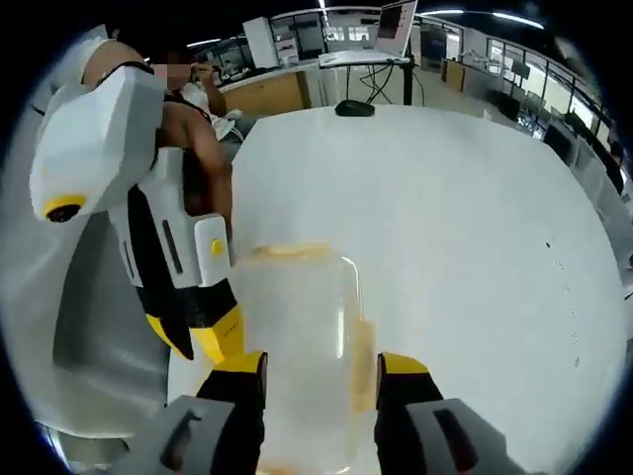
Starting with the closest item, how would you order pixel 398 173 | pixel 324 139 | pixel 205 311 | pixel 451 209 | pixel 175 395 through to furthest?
pixel 205 311, pixel 175 395, pixel 451 209, pixel 398 173, pixel 324 139

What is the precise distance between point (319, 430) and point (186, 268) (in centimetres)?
18.4

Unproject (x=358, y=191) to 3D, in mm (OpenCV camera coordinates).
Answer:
(58, -89, 287)

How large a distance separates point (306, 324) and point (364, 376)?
0.079 metres

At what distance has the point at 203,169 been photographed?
3.57 inches

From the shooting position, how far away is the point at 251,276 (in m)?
0.242

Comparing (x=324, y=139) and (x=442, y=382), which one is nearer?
(x=442, y=382)

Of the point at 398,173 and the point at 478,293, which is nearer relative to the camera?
the point at 478,293

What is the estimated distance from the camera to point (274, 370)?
0.183 m

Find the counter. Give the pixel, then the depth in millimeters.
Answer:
(465,218), 237 millimeters

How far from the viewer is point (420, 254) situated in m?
0.222

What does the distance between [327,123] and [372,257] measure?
0.370 m

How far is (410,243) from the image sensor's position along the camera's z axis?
23.2 cm

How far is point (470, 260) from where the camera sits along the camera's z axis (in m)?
0.206

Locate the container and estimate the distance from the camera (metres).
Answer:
(297, 327), 0.203 metres

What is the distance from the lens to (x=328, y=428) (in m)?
0.145

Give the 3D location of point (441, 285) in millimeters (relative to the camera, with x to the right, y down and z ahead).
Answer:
(136, 36, 199)

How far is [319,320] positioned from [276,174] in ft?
0.839

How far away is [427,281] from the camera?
205mm
